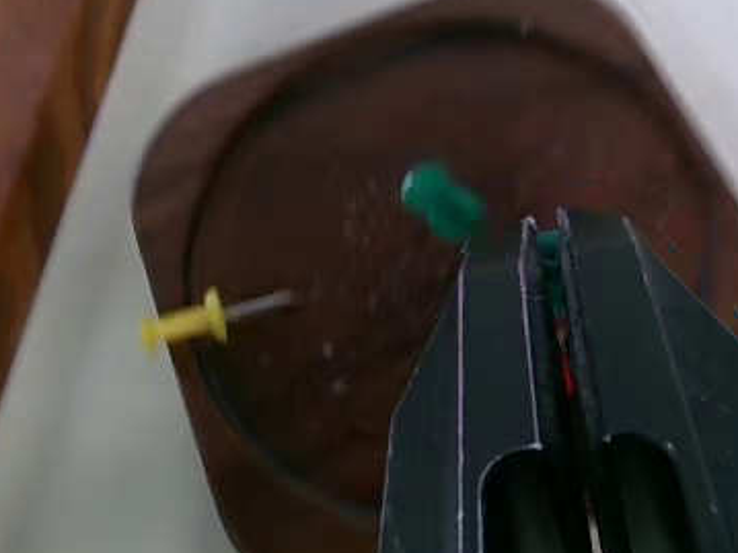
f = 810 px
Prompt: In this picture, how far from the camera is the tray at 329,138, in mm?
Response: Roughly 140 millimeters from the viewpoint.

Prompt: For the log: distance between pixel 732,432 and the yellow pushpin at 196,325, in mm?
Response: The distance is about 85 millimeters.

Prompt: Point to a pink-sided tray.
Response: There isn't a pink-sided tray in this view.

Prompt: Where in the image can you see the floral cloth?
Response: This photo doesn't show any floral cloth.

